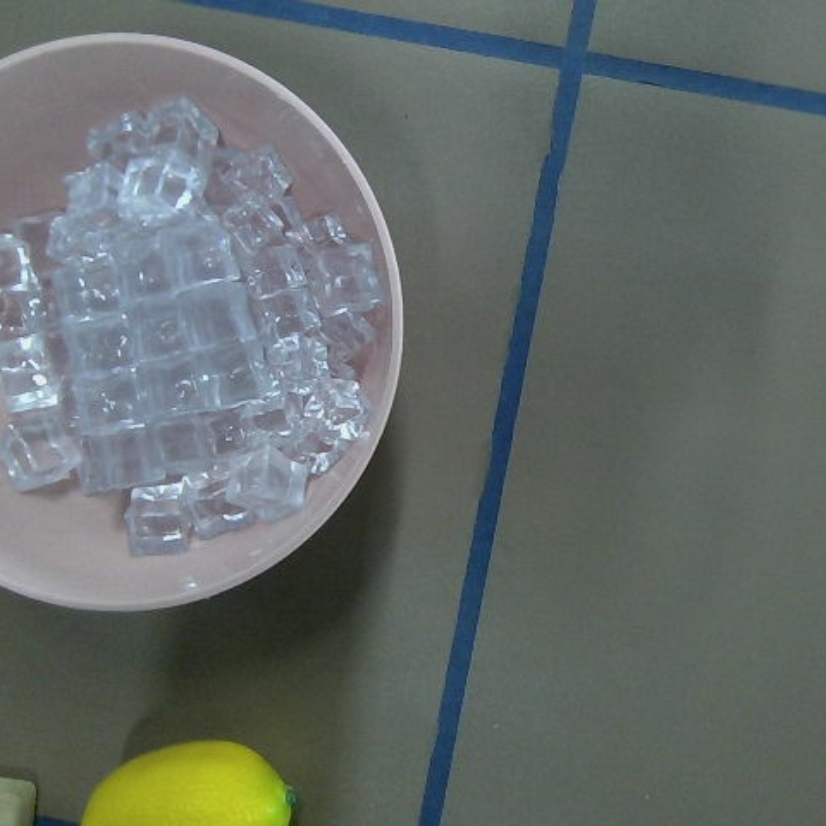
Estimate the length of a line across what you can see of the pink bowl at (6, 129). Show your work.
True span ≈ 19.8 cm
Edges: (165, 38), (165, 604)
Apparent span = 604 − 38 = 566 px
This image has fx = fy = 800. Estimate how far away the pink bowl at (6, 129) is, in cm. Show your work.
Depth = focal length × true span ÷ apparent span = 800 × 19.8 ÷ 566 = 28.0 cm
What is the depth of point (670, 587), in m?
0.37
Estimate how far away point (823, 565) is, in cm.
36.9
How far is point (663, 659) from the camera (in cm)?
37.1
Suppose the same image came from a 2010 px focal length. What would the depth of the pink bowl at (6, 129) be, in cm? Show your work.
Depth = focal length × true span ÷ apparent span = 2010 × 19.8 ÷ 566 = 70.3 cm
